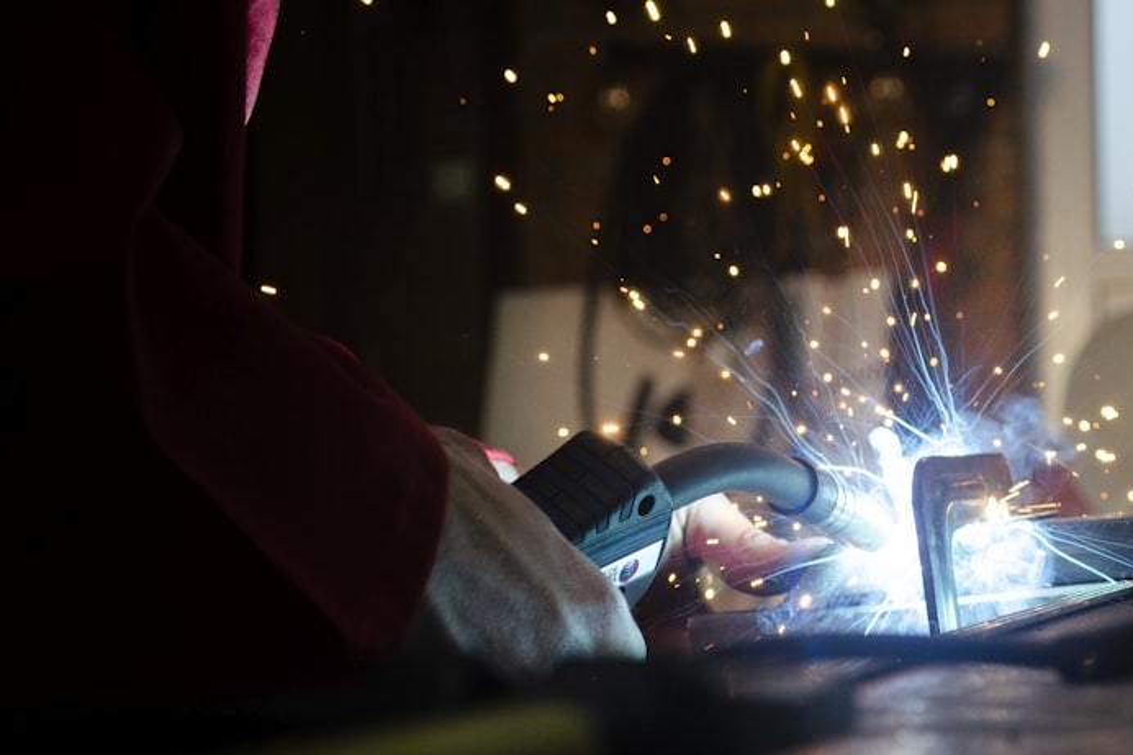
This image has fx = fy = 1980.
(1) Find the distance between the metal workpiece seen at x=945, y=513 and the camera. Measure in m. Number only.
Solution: 0.998
